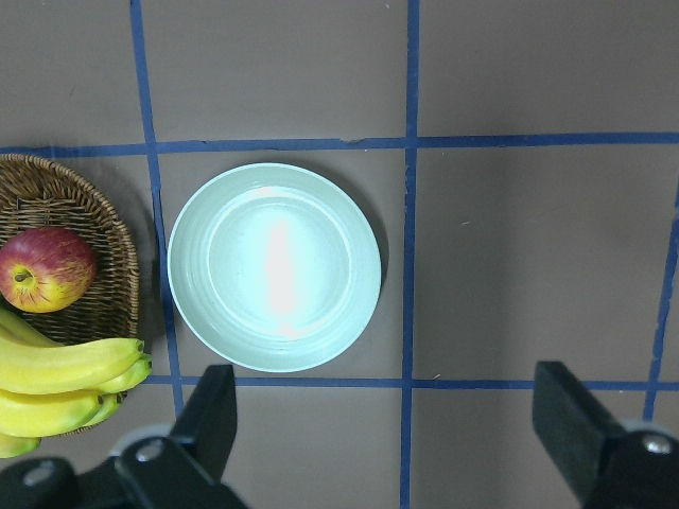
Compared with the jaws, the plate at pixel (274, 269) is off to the left.
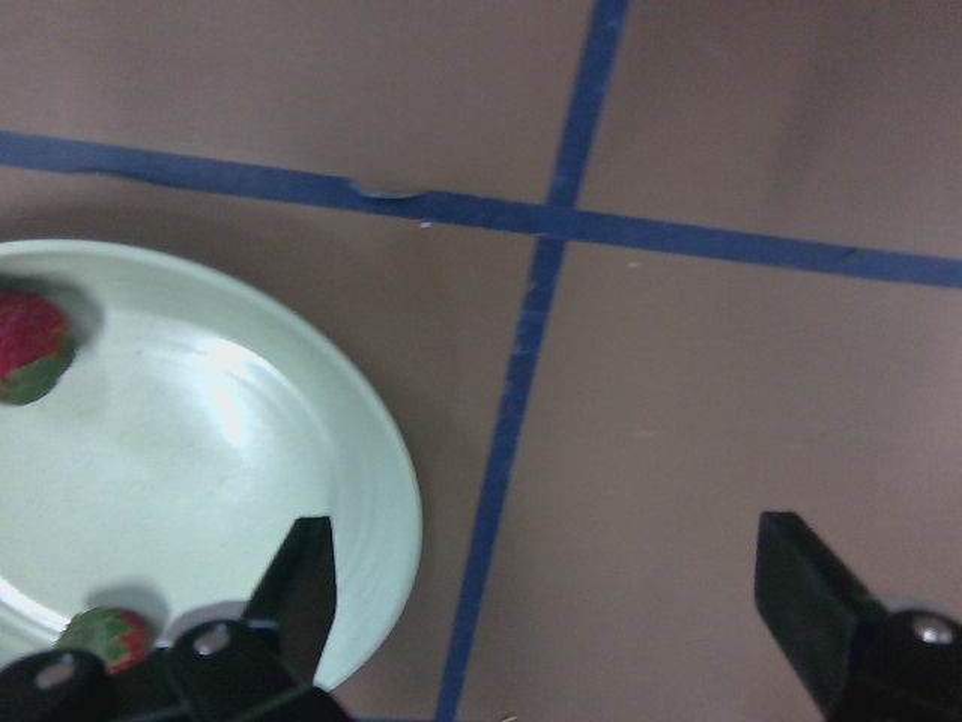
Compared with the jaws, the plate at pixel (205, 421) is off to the left.
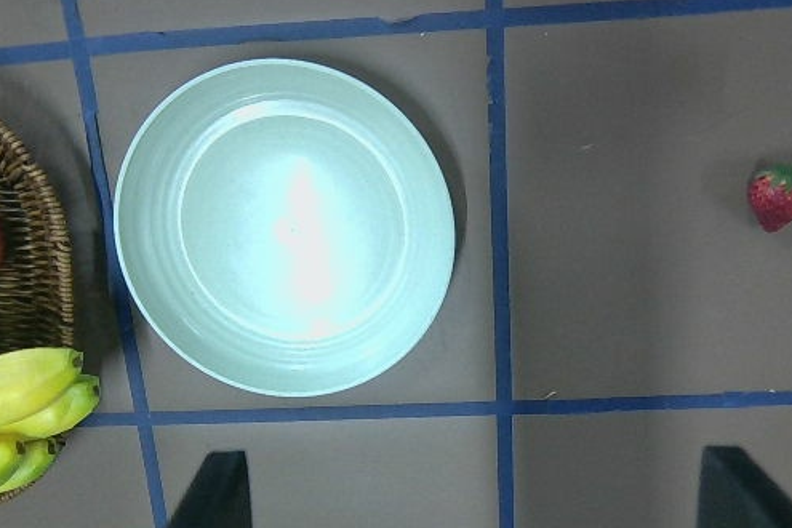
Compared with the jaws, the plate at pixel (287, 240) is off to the left.
